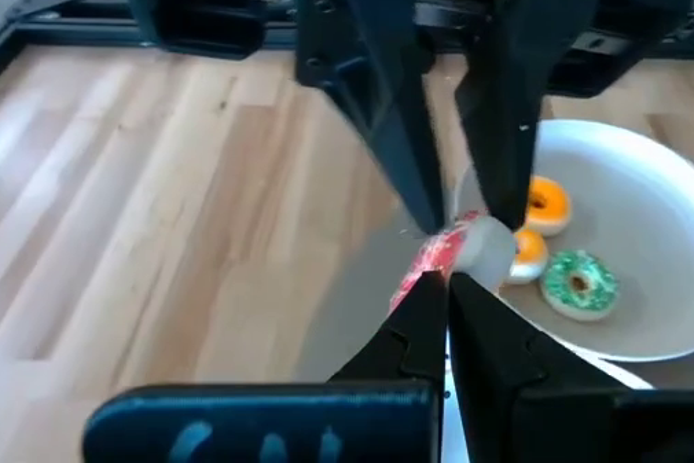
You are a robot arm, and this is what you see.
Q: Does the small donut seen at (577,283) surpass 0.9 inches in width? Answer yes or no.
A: yes
